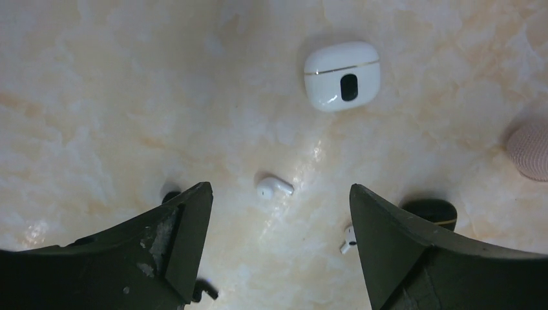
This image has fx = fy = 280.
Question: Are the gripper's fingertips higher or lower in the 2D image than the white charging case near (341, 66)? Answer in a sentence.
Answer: In the 2D image, the gripper's fingertips appear lower than the white charging case near (341, 66).

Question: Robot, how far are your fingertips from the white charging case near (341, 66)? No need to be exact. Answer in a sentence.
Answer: Measured at the fingertips, my distance to the white charging case near (341, 66) is 10 centimetres.

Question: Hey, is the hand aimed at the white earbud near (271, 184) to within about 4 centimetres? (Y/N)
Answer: N

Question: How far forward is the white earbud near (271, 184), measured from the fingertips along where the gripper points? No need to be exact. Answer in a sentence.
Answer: Along the tool axis, the white earbud near (271, 184) sits beyond the tool tip by 5 centimetres.

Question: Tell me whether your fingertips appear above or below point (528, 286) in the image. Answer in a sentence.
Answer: In the image, the fingertips are above point (528, 286).

